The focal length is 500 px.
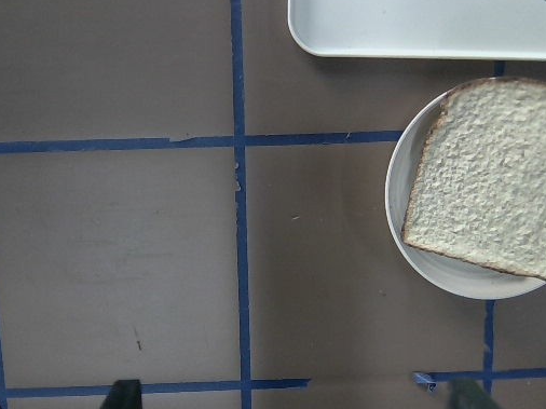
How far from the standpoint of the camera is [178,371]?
0.49 m

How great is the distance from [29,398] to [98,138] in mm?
266

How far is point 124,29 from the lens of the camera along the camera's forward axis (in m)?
0.45

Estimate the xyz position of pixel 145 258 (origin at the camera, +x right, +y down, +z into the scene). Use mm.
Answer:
(-122, 52, 472)

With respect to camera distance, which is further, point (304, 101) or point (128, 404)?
point (304, 101)

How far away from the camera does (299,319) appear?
19.24 inches

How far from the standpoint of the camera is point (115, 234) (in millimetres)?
468

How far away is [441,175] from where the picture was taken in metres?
0.46

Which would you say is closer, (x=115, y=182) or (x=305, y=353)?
(x=115, y=182)

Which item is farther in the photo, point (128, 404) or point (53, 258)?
point (53, 258)

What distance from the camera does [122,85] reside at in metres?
0.45

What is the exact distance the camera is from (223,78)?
458mm

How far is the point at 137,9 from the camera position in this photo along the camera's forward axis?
17.58 inches

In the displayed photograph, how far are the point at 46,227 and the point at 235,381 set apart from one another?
9.28 inches

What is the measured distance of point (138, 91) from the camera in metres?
0.45

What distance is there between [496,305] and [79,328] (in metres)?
0.41

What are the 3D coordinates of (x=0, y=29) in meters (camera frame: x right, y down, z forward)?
(-0.245, -0.157, 0.441)

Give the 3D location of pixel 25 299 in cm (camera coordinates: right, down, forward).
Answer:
(-23.8, 9.1, 46.9)

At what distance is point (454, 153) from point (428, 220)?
0.06 meters

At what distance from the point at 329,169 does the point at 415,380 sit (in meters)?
0.23

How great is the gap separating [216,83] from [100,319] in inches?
9.88
